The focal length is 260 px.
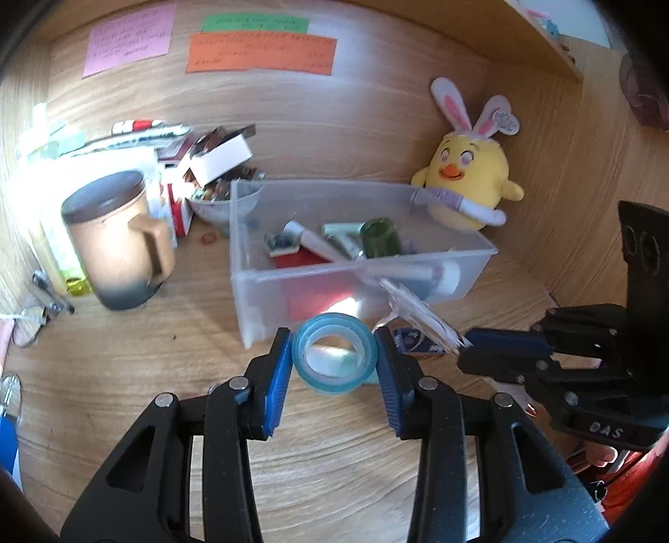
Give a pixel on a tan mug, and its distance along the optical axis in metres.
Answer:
(117, 247), 0.152 metres

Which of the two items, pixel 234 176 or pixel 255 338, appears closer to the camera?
pixel 255 338

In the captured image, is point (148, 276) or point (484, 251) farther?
point (484, 251)

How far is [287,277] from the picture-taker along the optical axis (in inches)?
6.38

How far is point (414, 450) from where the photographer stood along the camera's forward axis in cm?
14.3

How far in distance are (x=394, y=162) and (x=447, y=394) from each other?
439 millimetres

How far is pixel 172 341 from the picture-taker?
183 millimetres

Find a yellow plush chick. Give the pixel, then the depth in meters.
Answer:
[473, 176], 0.333 meters

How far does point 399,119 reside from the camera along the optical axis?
14.89 inches

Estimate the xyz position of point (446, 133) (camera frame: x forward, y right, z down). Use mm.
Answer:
(416, 221, -267)

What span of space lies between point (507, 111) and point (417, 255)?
0.387 meters

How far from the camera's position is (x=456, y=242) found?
0.954 ft

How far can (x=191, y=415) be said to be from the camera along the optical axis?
0.067 meters

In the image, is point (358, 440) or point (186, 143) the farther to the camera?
point (186, 143)

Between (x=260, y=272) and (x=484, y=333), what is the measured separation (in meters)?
0.142

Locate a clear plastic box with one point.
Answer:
[364, 288]

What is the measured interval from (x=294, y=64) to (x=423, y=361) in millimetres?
400

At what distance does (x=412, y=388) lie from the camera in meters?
0.076

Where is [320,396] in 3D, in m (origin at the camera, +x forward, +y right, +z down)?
(0.173, -0.009, 0.093)

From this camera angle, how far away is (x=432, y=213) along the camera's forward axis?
0.326 meters
